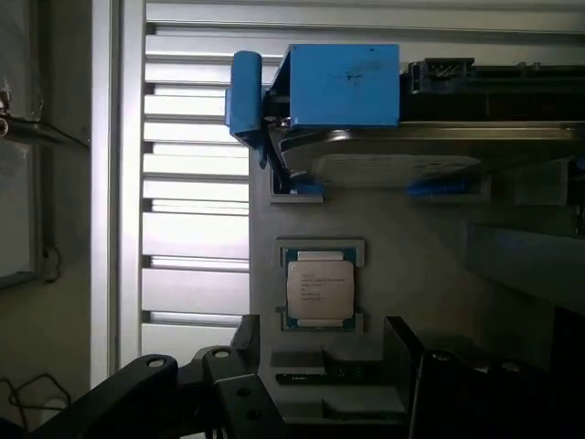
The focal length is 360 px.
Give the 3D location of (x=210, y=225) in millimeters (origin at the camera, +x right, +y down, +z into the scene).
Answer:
(-56, 1, 249)

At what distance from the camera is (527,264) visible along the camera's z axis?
168 mm

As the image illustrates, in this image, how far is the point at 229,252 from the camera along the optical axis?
249mm

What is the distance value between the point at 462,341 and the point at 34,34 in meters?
1.278

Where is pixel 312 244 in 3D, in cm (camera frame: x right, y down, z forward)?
(1.3, 1.3, 23.0)

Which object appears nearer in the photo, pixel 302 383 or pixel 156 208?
pixel 302 383

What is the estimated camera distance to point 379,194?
0.237 metres

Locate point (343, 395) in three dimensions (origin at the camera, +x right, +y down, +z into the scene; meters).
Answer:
(0.035, 0.115, 0.240)

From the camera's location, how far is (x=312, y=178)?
186 mm

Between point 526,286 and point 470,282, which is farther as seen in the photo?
point 470,282

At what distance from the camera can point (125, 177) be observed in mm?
250

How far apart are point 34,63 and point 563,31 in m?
1.202

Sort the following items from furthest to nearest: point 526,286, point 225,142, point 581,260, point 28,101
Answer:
point 28,101, point 225,142, point 526,286, point 581,260

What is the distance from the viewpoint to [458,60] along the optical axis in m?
0.087

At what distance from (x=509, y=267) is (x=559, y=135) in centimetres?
11.2

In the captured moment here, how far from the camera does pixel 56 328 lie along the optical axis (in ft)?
3.658

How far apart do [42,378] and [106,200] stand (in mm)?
1214

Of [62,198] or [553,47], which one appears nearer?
[553,47]

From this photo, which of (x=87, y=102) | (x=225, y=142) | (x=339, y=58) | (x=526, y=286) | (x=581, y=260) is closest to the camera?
(x=339, y=58)

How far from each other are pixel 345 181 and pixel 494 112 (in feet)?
0.378

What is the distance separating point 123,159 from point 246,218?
0.095m

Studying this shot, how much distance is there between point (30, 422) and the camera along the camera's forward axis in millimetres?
1140

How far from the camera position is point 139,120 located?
24.7 cm
